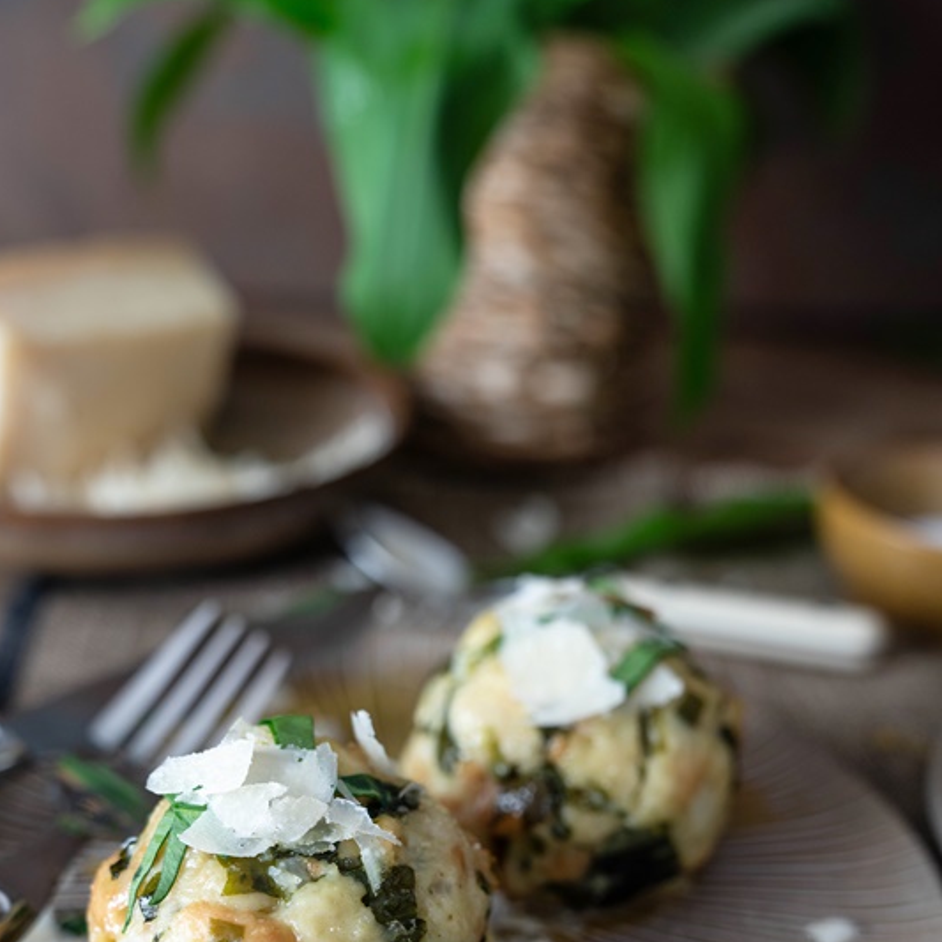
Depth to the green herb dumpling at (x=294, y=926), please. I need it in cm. About 37.7 cm.
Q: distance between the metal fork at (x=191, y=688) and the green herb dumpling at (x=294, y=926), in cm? About 12.8 cm.
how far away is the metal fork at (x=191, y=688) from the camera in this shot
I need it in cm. About 49.4 cm.
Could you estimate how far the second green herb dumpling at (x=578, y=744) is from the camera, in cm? About 43.4 cm.
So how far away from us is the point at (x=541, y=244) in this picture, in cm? About 62.9 cm.
